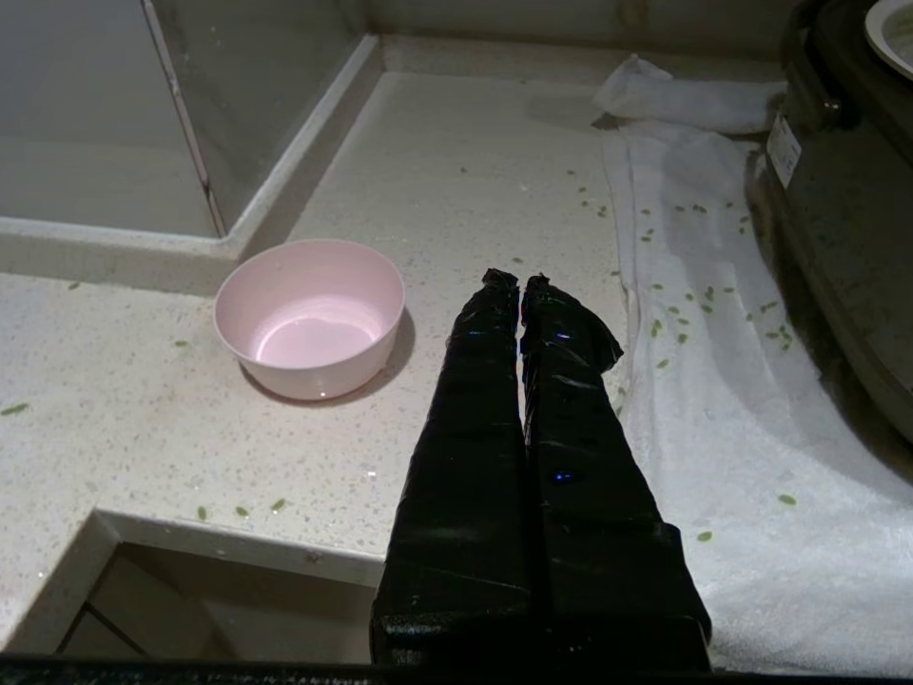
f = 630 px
Prompt: Which way does the white towel seen at x=877, y=564 travel if it's shoved inward, toward the photo's middle, left or right?
Response: left

Prompt: If the robot turns its camera a little to the right, does the white towel seen at x=877, y=564 move toward the middle of the view?
Response: yes

Prompt: In a selfie-style mirrored version of this photo, is the pink bowl seen at x=311, y=301 on the left side?
Response: no

